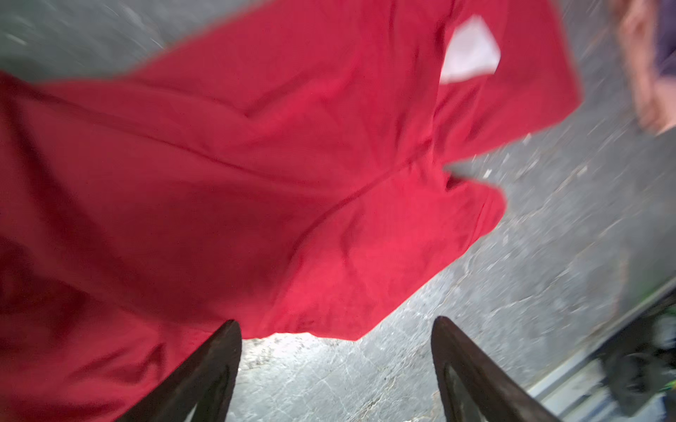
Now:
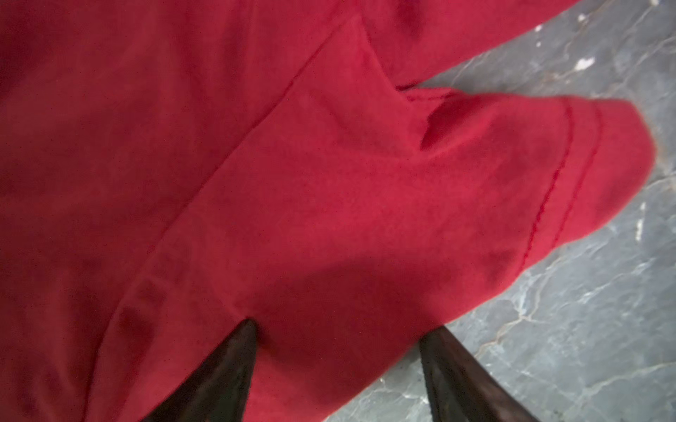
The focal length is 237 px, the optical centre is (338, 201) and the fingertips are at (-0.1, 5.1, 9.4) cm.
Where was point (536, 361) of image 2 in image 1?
[472, 297]
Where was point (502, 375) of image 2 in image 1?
[459, 304]
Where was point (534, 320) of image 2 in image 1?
[471, 276]
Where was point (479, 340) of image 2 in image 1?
[450, 284]
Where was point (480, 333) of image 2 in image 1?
[451, 280]
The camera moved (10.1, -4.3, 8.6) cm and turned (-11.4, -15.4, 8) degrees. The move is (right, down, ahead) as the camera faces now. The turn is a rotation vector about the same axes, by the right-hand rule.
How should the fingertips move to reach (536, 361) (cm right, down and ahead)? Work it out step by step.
In image 1: (472, 297)
Lens distortion: small
Without the rotation = (472, 297) rotated by (11.4, 15.4, -8) degrees = (574, 233)
Shift in y = 233 − 361 = -128 px
Pixels from centre = 233 − 201 = 32 px
Depth = (focal length × move down − pixels from centre × move ahead) ÷ shift = (237 × (-4.3) − 32 × 8.6) ÷ (-128) = (-1019.1 − 275.2) ÷ (-128) = -1294.3 ÷ (-128) = 10.1 cm
Right of the camera ≈ 8.5 cm
Down from the camera ≈ 6.4 cm
Offset = (right, down, depth) − fingertips = (8.5, 6.4, 10.1) − (-0.1, 5.1, 9.4) = (8.6, 1.3, 0.7) cm
Between the fingers? no
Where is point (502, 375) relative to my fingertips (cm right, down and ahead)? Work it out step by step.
In image 1: (459, 304)
Lens distortion: small
Without the rotation = (459, 304) rotated by (11.4, 15.4, -8) degrees = (555, 242)
Shift in y = 242 − 375 = -133 px
Pixels from centre = 242 − 201 = 41 px
Depth = (focal length × move down − pixels from centre × move ahead) ÷ shift = (237 × (-4.3) − 41 × 8.6) ÷ (-133) = (-1019.1 − 352.6) ÷ (-133) = -1371.7 ÷ (-133) = 10.3 cm
Right of the camera ≈ 7.2 cm
Down from the camera ≈ 7.1 cm
Offset = (right, down, depth) − fingertips = (7.2, 7.1, 10.3) − (-0.1, 5.1, 9.4) = (7.3, 2.0, 0.9) cm
Between the fingers? no
